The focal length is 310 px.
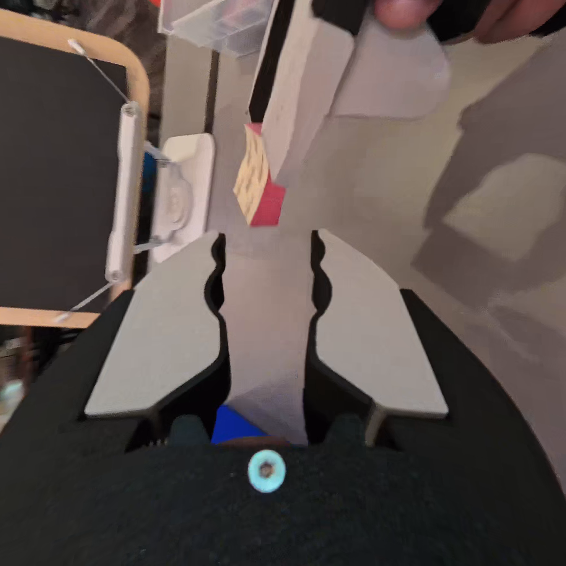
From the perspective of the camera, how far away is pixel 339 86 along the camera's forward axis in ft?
0.316

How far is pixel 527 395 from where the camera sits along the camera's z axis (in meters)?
0.216

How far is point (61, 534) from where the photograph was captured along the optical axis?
4.5 cm

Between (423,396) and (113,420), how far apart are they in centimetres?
6.3

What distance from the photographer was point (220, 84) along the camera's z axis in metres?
0.417

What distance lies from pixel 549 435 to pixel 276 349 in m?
0.240

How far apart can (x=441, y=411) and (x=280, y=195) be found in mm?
96

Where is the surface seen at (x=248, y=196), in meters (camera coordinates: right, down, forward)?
(-0.017, -0.042, 0.143)

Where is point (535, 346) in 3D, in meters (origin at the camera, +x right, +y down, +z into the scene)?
(0.163, 0.039, 0.210)

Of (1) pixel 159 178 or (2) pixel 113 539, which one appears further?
(1) pixel 159 178

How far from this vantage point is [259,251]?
383 mm

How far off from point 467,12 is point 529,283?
0.182 metres

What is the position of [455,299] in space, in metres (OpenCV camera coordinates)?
(0.129, 0.011, 0.238)

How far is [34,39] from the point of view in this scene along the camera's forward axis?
0.290 m

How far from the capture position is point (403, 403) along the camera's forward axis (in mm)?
66

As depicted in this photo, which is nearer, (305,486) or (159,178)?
(305,486)

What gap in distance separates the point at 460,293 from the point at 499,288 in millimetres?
24

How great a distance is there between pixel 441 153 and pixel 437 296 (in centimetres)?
11.1

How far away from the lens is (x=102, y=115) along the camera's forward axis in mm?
319

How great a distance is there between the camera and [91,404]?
0.208 ft
